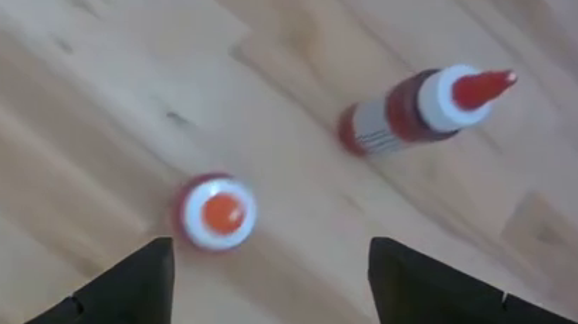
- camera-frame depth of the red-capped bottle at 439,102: 19.9 centimeters
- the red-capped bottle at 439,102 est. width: 3.2 centimeters
